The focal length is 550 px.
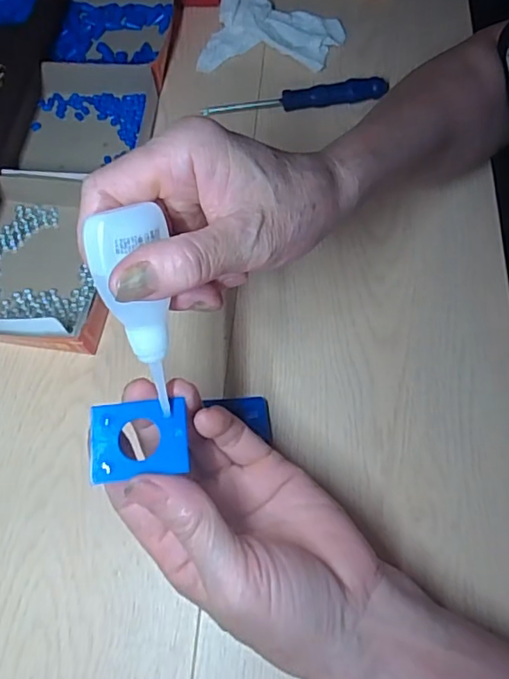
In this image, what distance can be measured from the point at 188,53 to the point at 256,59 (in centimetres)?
6.4

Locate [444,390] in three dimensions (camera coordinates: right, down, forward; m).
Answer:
(0.125, 0.026, 0.369)

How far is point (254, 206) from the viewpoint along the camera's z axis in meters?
0.230

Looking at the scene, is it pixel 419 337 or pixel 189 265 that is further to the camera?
pixel 419 337

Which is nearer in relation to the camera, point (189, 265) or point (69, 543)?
point (189, 265)

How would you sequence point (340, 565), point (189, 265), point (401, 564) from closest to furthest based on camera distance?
point (189, 265) < point (340, 565) < point (401, 564)

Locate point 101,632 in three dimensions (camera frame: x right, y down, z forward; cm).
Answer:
(-8.3, 15.2, 33.9)

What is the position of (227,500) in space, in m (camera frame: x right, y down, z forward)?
(-0.013, 0.074, 0.298)

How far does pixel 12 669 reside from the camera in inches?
13.22

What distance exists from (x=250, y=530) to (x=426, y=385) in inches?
6.01

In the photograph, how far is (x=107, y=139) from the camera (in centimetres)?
44.4

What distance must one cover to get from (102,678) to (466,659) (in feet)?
0.617

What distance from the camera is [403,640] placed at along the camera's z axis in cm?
27.4

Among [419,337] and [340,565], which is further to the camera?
[419,337]

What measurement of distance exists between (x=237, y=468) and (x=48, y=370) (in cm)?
16.3

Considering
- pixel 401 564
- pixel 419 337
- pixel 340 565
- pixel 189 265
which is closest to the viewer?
pixel 189 265

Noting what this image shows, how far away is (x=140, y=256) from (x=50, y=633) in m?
0.239

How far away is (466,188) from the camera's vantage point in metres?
0.406

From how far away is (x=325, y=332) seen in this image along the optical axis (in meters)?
0.384

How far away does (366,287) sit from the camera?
39.9cm

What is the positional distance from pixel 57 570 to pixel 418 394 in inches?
9.52

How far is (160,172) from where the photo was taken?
220 millimetres

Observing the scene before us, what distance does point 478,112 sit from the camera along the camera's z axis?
0.334 m
